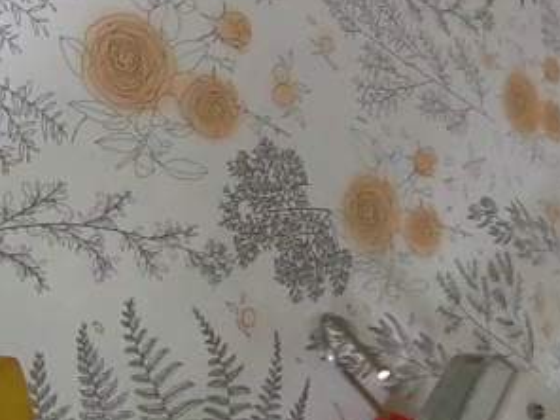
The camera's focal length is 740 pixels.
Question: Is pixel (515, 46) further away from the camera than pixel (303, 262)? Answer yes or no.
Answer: yes

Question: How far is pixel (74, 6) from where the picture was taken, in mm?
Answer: 280 millimeters

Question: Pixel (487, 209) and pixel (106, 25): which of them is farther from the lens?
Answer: pixel (487, 209)

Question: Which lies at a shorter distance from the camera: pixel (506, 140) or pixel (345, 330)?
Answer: pixel (345, 330)

